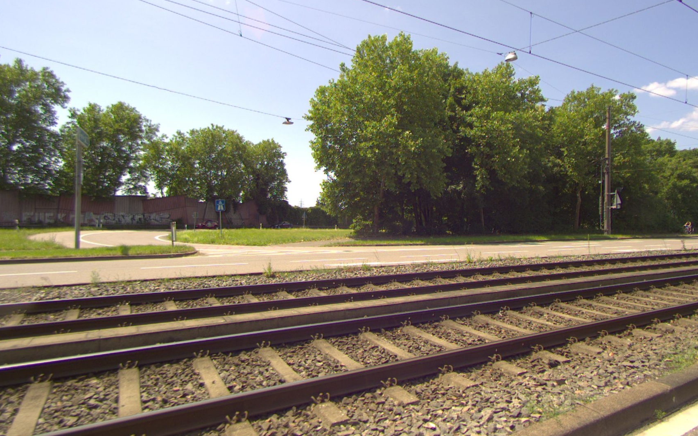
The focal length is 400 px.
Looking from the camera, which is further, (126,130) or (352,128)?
(126,130)

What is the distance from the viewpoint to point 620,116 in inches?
1642

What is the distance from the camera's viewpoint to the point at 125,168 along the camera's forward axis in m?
57.7

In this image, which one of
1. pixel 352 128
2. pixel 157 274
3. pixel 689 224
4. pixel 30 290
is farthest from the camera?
pixel 689 224

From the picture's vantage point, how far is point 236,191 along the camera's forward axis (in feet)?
232

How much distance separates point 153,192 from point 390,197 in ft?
142

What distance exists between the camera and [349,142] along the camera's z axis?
1230 inches

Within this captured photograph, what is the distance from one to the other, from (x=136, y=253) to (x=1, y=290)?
303 inches

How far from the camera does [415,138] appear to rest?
2745 centimetres

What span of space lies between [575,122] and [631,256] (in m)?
30.8

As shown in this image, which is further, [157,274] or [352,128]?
[352,128]

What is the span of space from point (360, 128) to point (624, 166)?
26462 mm

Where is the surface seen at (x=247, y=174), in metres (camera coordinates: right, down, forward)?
(-18.40, -7.53, 72.94)

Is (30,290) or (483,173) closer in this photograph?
(30,290)

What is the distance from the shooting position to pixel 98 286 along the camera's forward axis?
7358 millimetres

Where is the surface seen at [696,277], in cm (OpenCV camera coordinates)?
(860, 141, 1006)

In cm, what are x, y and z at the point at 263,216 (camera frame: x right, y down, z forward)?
(-1669, -28, 7800)

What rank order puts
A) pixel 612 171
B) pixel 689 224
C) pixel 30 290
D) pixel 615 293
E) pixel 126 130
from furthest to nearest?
pixel 126 130 → pixel 689 224 → pixel 612 171 → pixel 615 293 → pixel 30 290

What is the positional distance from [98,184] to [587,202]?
61.3 metres

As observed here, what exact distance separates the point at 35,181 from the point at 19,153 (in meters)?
3.71

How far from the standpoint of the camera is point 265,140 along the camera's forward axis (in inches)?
2987

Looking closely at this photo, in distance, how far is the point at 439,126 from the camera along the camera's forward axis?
101ft

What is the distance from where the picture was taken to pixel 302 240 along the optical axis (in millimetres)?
28205
